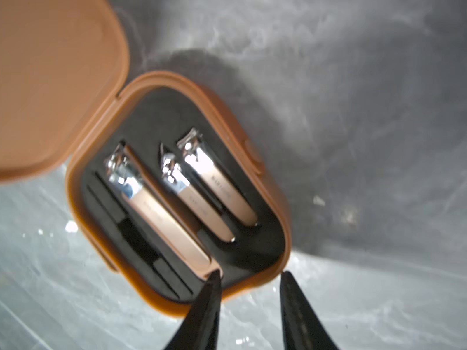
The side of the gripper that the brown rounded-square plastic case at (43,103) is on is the left.
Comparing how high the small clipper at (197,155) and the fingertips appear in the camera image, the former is higher.
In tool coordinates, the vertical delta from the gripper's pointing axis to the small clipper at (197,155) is 5 centimetres up.
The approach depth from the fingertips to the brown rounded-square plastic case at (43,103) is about 3 centimetres.
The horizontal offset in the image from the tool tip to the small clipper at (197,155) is 2 centimetres to the left.
